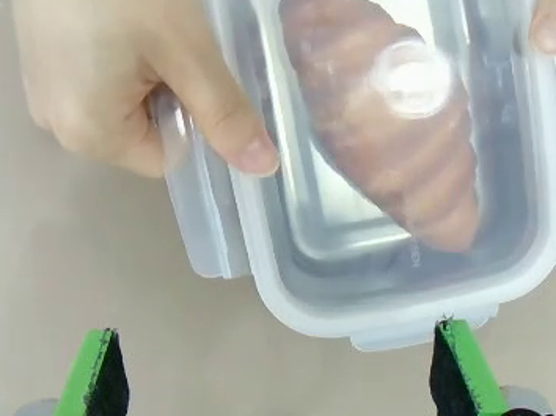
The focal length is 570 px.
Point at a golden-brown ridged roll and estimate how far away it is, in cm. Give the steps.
Location: (385, 99)
Edge pixels: (319, 138), (464, 87)
Size in the image = sqrt((464 - 319)^2 + (138 - 87)^2) = 154 px
Actual size: about 7.1 cm
Depth = focal length * actual size / size in the image = 570 * 7.1 / 154 = 26.3 cm
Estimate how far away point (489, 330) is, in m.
0.312
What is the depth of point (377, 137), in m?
0.251
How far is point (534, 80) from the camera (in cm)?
21.9
